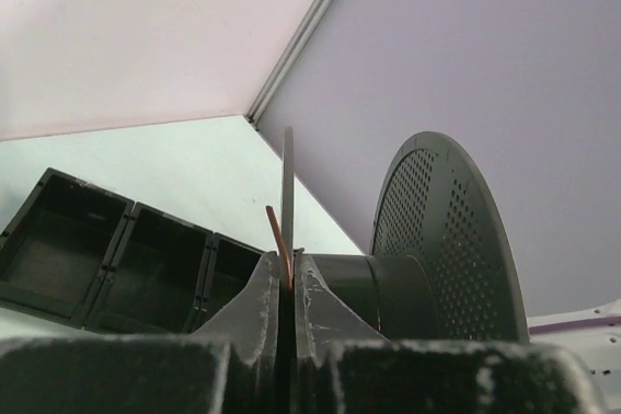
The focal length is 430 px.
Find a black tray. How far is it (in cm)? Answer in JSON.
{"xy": [47, 264], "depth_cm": 56.3}
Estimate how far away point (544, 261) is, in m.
0.809
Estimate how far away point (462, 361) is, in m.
0.034
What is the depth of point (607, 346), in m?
0.435
